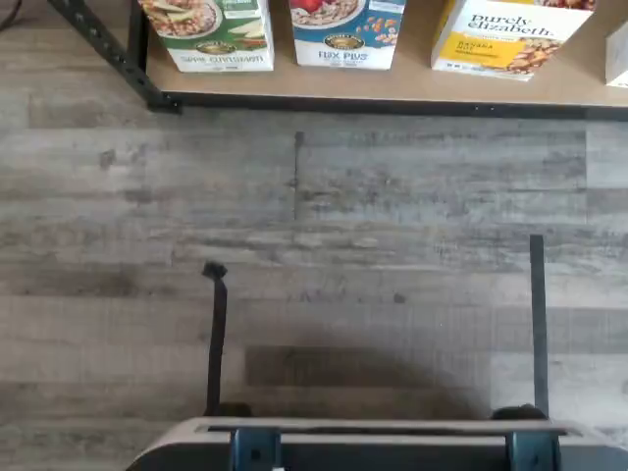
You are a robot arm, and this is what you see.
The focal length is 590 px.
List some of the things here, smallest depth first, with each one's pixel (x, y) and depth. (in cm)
yellow and white box: [496, 38]; 67.7 cm
green cereal box: [199, 35]; 68.6 cm
blue cereal box: [338, 33]; 70.1 cm
black tape strip: [540, 331]; 84.6 cm

